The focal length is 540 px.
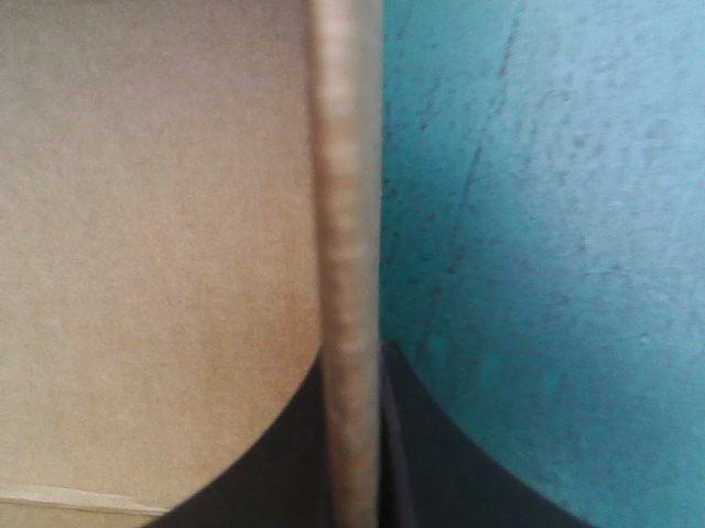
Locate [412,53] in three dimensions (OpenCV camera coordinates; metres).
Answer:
(0.026, -0.080, 0.237)

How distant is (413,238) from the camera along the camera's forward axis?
225mm

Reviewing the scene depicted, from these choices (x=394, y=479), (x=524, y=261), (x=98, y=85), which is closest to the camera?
(x=394, y=479)

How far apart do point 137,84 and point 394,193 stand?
0.109 m

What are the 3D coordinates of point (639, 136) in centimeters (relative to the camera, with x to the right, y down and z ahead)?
(10.4, -3.7, 19.9)

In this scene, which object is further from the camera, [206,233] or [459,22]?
[459,22]

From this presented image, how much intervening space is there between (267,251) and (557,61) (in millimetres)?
136

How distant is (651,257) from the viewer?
7.58 inches

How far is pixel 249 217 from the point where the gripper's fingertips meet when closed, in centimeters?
7.0

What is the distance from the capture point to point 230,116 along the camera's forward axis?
164 millimetres

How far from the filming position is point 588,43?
0.210 metres

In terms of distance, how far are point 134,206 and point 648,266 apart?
175mm

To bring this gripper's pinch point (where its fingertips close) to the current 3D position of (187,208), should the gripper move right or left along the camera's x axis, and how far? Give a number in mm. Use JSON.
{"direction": "left", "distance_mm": 53}

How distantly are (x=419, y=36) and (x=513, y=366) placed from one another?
0.469ft

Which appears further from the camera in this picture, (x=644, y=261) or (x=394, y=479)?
(x=644, y=261)

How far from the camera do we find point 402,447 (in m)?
0.078

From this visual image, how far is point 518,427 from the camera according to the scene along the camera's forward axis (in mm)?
202

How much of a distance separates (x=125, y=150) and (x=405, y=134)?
11.4cm

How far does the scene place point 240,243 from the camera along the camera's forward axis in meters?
0.173

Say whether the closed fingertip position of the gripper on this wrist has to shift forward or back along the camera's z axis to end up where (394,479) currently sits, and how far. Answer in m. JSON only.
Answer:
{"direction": "back", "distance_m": 0.051}

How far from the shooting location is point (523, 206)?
21.1 cm

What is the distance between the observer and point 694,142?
0.631 ft

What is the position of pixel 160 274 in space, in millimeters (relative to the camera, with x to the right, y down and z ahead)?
(-63, 12, 180)

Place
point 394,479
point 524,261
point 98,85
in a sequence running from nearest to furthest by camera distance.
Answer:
point 394,479 → point 98,85 → point 524,261

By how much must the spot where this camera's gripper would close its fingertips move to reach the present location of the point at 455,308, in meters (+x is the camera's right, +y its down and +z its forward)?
(0.040, -0.004, 0.093)

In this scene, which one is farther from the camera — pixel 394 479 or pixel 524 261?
pixel 524 261

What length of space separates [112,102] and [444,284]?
0.135m
